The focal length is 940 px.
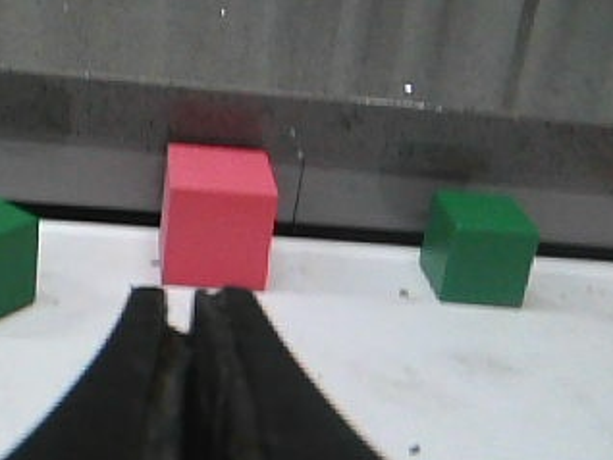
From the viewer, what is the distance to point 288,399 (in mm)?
93

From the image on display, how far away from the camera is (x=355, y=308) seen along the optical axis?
0.538m

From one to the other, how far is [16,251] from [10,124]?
0.381 ft

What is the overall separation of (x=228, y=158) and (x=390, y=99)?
0.108 m

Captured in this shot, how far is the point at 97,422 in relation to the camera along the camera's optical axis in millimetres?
85

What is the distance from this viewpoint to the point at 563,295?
0.595 metres

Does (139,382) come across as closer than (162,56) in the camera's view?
Yes

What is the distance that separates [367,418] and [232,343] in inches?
13.96

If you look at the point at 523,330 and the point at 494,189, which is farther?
the point at 494,189

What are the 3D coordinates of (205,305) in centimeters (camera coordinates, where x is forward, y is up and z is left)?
(11.8, -0.9, 1.3)

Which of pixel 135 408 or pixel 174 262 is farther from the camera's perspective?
pixel 174 262

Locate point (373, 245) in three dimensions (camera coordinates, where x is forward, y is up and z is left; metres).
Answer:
(0.612, -0.009, -0.042)

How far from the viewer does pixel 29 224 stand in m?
0.463

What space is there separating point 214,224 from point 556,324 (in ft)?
0.665

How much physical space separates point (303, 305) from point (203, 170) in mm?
93

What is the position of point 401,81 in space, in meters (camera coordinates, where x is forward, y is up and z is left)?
(0.615, 0.096, -0.062)

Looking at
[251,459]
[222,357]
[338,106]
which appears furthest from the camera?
[338,106]

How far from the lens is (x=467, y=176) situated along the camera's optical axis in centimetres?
60.2

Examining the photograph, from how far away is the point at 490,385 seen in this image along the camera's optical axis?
1.623ft

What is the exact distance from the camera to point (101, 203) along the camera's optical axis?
58.0cm

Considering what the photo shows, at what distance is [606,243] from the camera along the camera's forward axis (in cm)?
64.2

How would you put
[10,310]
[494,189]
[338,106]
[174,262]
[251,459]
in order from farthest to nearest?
[494,189], [338,106], [174,262], [10,310], [251,459]

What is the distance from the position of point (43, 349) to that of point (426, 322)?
0.210m
